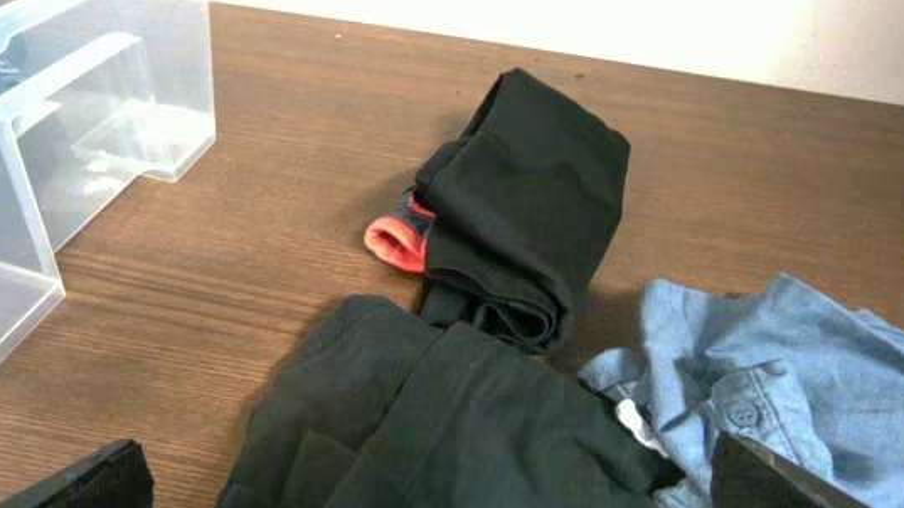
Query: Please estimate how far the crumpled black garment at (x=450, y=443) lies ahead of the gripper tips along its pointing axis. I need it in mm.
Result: 101 millimetres
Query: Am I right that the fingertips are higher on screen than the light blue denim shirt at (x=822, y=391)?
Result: no
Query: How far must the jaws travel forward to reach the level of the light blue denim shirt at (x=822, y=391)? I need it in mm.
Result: 115 millimetres
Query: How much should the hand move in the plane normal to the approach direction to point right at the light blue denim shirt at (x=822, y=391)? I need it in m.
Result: right 0.171 metres, down 0.069 metres
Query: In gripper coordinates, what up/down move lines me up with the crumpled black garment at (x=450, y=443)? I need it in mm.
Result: down 85 millimetres
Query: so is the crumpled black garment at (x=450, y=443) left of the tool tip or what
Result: no
